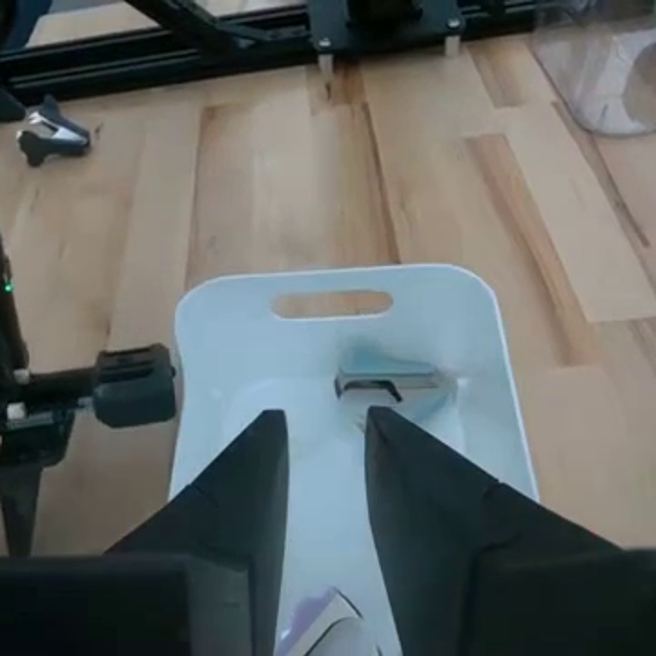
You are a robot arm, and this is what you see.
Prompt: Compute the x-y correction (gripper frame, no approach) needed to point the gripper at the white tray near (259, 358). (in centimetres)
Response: Left: 1.7 cm, down: 6.2 cm

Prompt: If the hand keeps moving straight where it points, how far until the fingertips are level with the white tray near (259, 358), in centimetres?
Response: 18.0 cm

